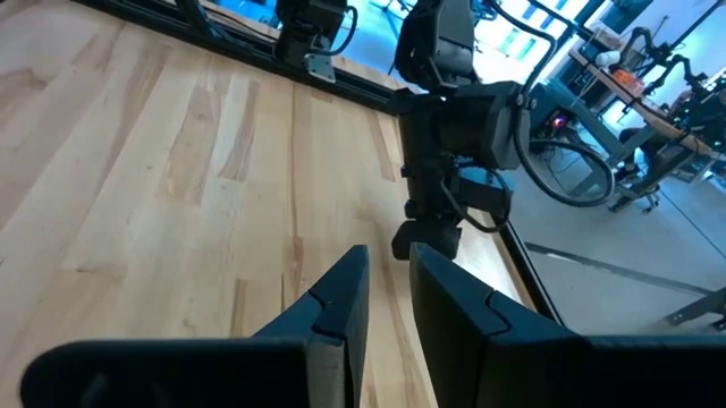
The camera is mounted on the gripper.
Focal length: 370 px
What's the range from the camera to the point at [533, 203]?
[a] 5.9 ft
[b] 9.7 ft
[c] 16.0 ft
b
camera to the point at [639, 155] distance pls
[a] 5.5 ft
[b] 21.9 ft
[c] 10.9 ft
c
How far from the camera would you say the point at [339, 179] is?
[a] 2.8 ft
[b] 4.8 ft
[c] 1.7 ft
c
